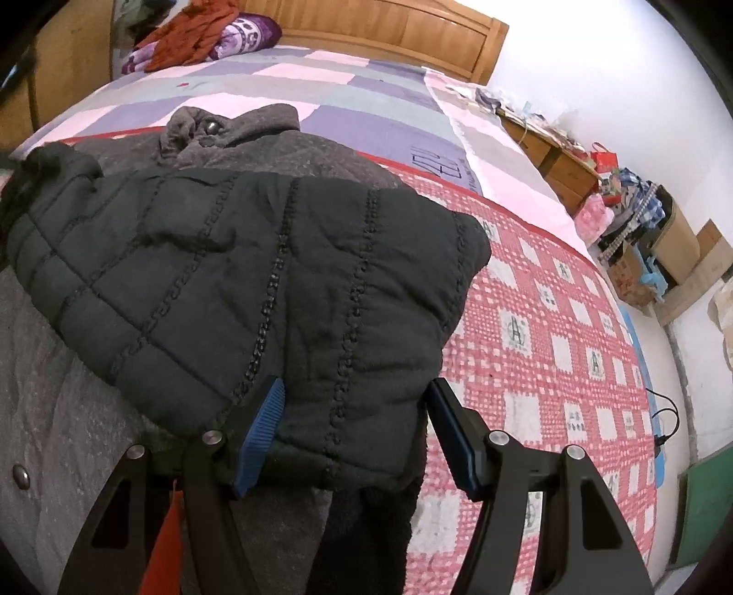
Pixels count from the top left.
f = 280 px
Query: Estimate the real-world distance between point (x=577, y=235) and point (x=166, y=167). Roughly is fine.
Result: Roughly 74 cm
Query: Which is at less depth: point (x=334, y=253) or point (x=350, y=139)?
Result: Point (x=334, y=253)
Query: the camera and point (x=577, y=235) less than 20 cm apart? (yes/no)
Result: No
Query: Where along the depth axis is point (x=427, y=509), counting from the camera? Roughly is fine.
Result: Roughly 13 cm
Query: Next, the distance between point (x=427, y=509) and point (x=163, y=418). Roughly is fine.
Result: Roughly 15 cm
